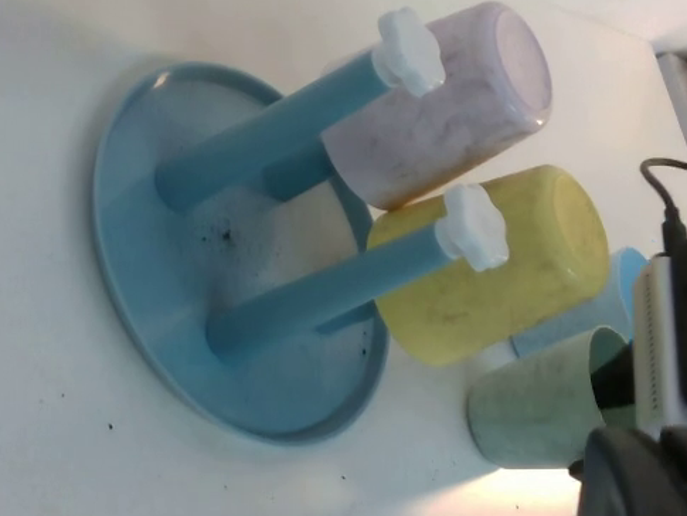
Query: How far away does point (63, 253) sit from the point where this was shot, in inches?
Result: about 13.4 in
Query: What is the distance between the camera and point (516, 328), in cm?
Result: about 37.7 cm
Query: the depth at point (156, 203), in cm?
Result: about 37.9 cm
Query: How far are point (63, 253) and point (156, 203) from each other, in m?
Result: about 0.054 m
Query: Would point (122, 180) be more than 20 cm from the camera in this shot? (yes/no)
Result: yes
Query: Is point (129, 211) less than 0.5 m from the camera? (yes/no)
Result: yes
